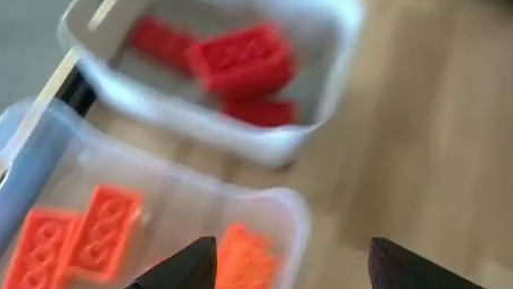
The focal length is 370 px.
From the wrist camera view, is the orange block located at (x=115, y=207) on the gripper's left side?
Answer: yes
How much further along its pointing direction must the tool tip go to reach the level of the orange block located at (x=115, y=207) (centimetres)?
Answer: approximately 14.4 centimetres
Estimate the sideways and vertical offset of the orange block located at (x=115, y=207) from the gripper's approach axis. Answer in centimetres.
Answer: 11.7 centimetres to the left, then 4.4 centimetres down
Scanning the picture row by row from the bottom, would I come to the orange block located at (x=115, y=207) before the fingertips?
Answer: no
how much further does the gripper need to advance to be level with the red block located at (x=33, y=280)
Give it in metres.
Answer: approximately 0.107 metres
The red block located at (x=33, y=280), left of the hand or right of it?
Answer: left
